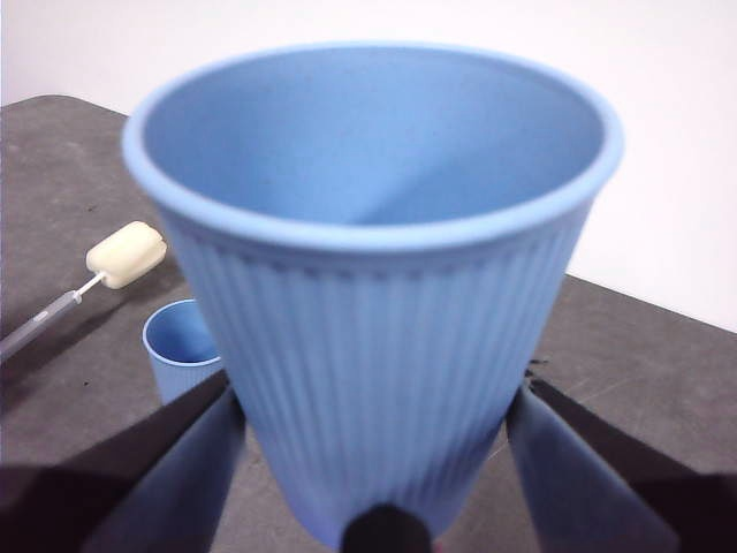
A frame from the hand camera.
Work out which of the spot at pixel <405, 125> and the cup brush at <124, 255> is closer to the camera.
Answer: The spot at pixel <405, 125>.
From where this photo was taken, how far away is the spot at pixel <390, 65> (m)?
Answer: 0.109 m.
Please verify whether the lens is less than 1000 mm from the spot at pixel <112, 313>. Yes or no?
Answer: Yes.
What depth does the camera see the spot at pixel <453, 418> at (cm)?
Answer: 8.4 cm.
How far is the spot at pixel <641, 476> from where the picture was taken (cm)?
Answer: 8.1 cm.
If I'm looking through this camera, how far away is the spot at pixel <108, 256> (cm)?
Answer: 59.0 cm.
